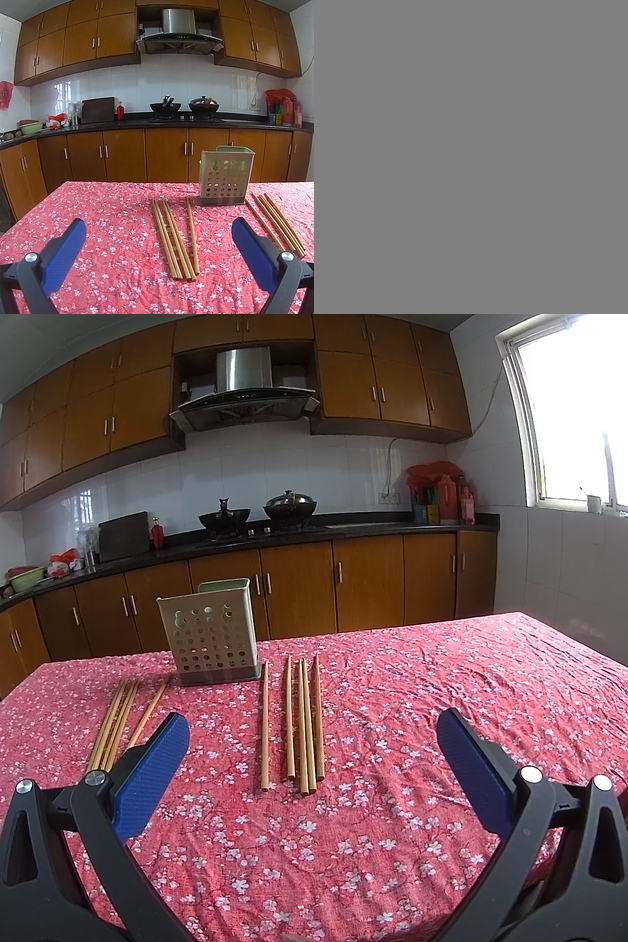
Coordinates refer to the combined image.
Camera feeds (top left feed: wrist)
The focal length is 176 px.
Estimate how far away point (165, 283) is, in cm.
22.1
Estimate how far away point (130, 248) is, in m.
0.295
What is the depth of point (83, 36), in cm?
133.6
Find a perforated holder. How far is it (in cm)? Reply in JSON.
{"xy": [225, 179], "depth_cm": 41.0}
